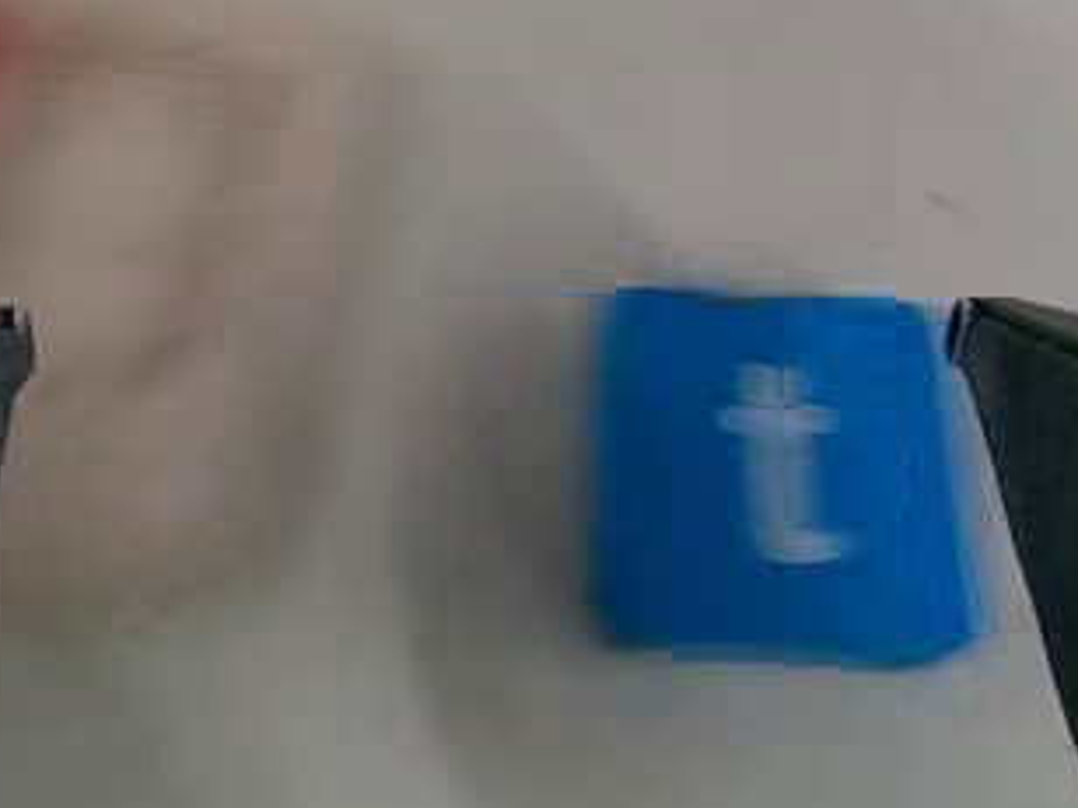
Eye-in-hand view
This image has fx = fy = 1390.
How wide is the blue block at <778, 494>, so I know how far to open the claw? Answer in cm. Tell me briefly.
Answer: Somewhere near 3.1 cm.
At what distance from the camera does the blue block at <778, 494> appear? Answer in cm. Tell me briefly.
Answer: Approximately 11.9 cm.
